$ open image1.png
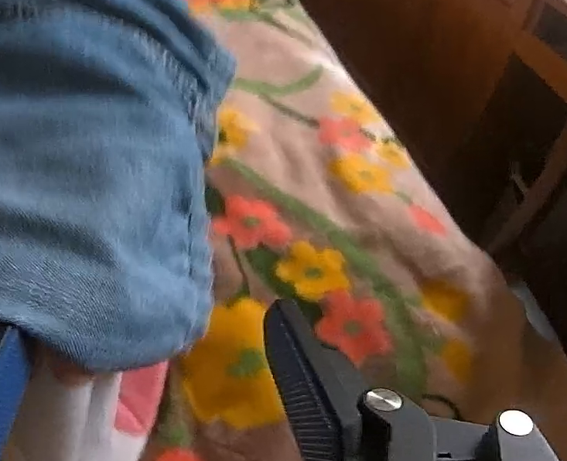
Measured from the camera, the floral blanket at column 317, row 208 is 20 in away.
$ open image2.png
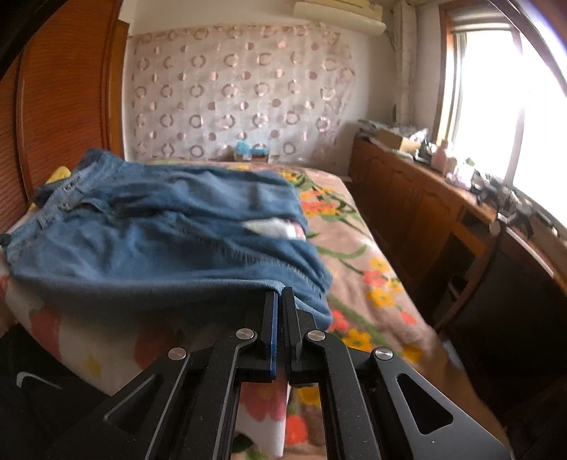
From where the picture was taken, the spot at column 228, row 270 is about 8 in away.
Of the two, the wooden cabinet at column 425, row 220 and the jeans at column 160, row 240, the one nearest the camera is the jeans.
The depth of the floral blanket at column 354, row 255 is 28 in.
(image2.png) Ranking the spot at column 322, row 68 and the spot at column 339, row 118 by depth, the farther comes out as the spot at column 339, row 118.
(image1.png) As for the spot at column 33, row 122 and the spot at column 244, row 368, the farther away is the spot at column 244, row 368.
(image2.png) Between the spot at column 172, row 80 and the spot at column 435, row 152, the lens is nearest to the spot at column 435, row 152.
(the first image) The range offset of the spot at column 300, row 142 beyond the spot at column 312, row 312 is 7 in.
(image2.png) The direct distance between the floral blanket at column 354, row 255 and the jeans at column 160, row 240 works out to 24 in.
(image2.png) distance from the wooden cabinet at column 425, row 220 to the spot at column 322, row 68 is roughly 64 in
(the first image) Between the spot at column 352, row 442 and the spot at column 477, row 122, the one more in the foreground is the spot at column 352, row 442.
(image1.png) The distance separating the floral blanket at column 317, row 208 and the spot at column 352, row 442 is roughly 18 in.
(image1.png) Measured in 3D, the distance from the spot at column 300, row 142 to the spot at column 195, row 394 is 14 in.
